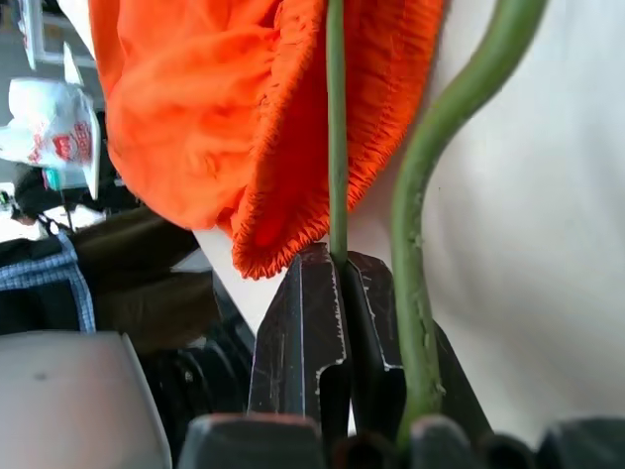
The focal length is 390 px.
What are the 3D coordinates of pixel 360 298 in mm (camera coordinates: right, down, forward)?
(8, 11, 67)

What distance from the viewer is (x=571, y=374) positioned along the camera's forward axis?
91mm

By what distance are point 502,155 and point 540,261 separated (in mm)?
27

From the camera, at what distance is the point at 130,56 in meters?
0.218

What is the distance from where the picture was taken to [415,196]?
56 millimetres

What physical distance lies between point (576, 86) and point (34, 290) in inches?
36.54

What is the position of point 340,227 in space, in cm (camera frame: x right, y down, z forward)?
(0.6, -0.2, 8.9)

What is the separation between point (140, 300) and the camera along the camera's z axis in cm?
88.2

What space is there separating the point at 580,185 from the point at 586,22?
3.3 centimetres

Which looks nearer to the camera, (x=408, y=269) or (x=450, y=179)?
(x=408, y=269)

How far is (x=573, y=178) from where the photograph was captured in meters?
0.084

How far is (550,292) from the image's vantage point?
3.62 inches

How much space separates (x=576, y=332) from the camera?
89 mm

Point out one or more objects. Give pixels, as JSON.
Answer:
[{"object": "thin wire", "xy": [335, 126]}]

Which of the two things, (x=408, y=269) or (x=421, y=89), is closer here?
(x=408, y=269)

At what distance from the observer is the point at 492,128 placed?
0.315ft

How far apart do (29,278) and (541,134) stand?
0.918 m
